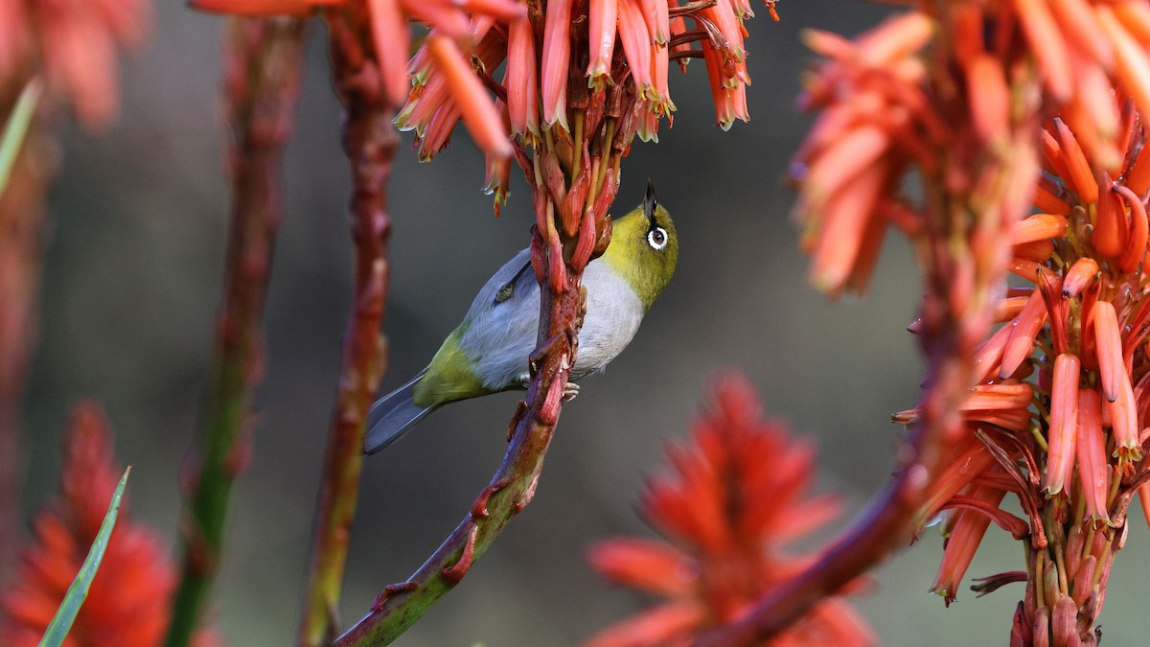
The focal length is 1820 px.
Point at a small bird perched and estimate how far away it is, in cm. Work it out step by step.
Position in the image: (517, 324)
Opposite edges: (363, 441), (677, 239)
Size in pixels = √((677 − 363)² + (441 − 239)²) = 373 px
Actual size ≈ 10.3 cm
Depth = focal length × actual size ÷ size in pixels = 1820 × 10.3 ÷ 373 = 50.3 cm
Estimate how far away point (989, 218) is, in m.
0.23
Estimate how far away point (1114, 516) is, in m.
0.30
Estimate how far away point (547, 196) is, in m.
0.31
